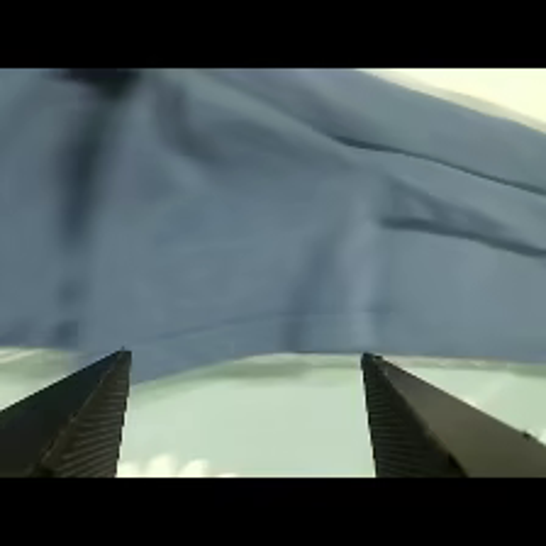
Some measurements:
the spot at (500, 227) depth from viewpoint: 42 cm
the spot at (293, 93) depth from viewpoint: 33 cm
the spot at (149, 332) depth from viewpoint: 30 cm
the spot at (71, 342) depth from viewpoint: 29 cm
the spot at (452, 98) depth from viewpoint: 39 cm
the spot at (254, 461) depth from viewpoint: 34 cm
